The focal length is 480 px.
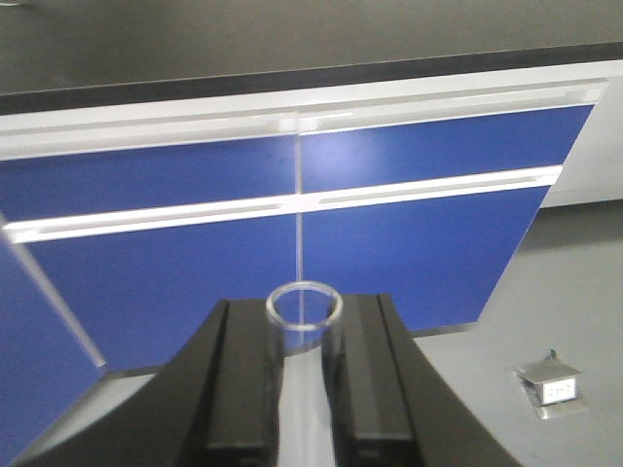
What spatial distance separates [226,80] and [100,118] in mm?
145

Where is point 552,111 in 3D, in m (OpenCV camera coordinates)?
(0.321, -0.131, 0.621)

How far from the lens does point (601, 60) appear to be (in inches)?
21.07

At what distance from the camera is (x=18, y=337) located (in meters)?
0.73

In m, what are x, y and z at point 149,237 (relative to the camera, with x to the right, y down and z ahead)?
(-0.219, 0.036, 0.685)

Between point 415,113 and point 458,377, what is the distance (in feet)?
2.40

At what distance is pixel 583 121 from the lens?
0.64 meters

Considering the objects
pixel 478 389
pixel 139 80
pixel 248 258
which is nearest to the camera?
pixel 139 80

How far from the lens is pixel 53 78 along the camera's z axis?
0.49m

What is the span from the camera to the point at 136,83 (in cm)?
48.2

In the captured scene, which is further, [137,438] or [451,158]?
[451,158]

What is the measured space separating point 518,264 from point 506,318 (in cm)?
23.3

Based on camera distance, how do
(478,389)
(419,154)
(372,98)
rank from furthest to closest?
(478,389) > (419,154) > (372,98)

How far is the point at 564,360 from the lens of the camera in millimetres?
1126

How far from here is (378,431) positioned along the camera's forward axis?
0.07m

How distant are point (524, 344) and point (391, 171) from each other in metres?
0.73

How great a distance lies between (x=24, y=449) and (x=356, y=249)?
0.75 metres

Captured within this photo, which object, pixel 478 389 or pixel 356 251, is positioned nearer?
pixel 356 251

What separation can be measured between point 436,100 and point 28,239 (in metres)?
0.56

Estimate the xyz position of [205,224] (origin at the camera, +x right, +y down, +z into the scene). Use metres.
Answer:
(-0.139, 0.016, 0.684)

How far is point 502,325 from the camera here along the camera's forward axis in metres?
1.19

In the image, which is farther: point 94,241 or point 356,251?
point 356,251

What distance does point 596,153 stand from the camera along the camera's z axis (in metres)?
1.35
